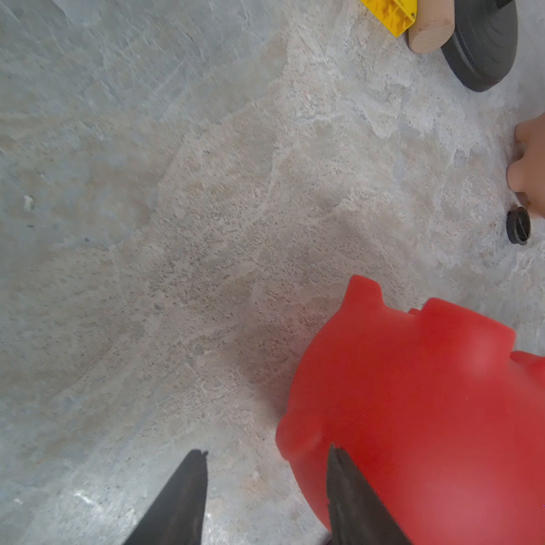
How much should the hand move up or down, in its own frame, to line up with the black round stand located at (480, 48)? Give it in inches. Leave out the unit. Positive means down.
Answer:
-5.4
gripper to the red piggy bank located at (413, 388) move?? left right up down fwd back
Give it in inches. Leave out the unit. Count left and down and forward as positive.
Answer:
[-1.9, -0.6, +0.5]
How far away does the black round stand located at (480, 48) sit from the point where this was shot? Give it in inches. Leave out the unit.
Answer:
9.7
